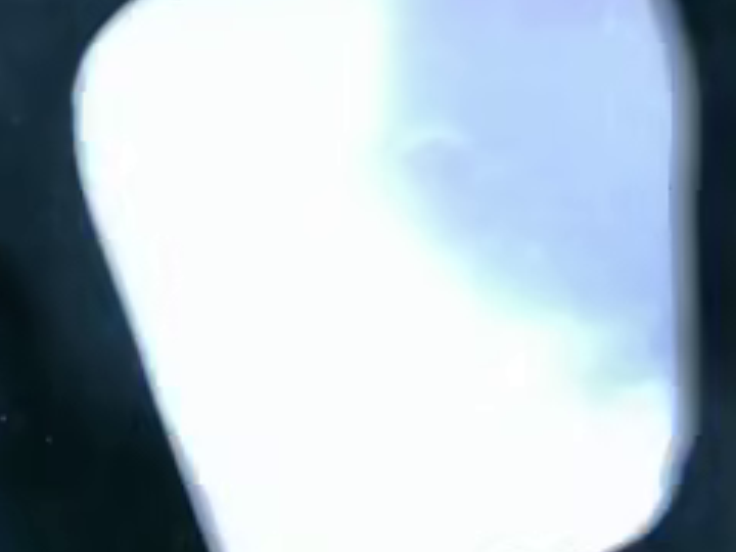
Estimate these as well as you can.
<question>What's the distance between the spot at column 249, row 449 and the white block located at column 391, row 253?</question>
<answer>3cm.</answer>
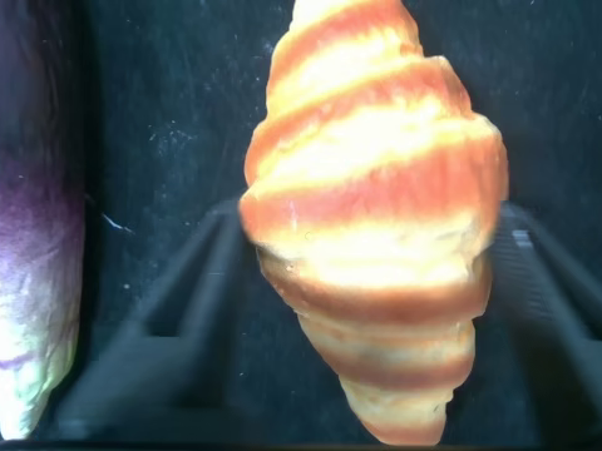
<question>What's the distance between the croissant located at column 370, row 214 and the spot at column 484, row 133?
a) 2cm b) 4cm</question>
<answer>b)</answer>
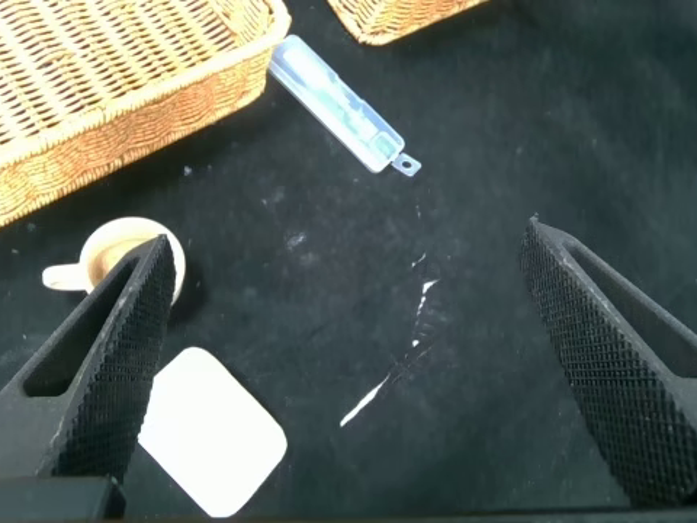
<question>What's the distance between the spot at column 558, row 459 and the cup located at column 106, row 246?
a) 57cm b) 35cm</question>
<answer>b)</answer>
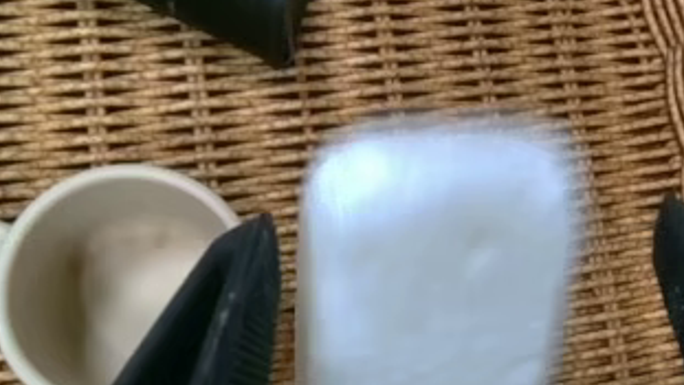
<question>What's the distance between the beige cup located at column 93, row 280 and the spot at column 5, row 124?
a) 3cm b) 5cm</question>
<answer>b)</answer>
